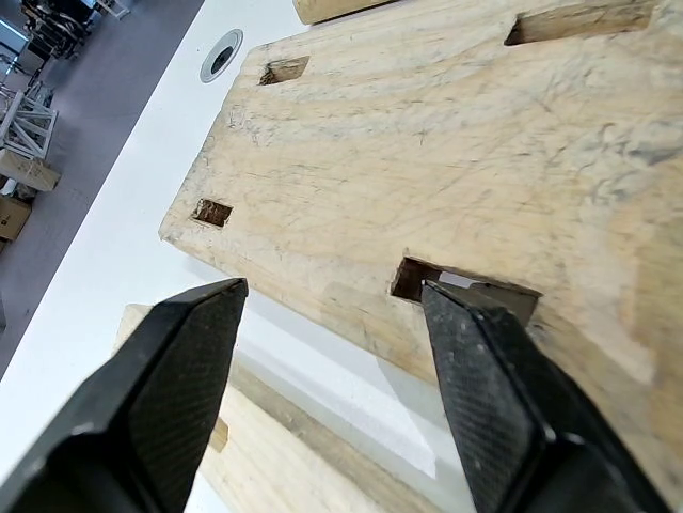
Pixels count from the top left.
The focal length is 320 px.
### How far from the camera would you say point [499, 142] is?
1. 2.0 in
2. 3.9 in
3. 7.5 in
2

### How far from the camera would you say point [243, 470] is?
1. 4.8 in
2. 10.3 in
1

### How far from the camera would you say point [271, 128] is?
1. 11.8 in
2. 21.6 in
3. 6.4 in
3

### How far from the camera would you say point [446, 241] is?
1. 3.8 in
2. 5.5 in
1

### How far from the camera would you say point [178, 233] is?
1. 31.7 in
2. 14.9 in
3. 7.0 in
3

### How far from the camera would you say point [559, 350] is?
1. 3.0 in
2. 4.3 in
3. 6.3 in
1

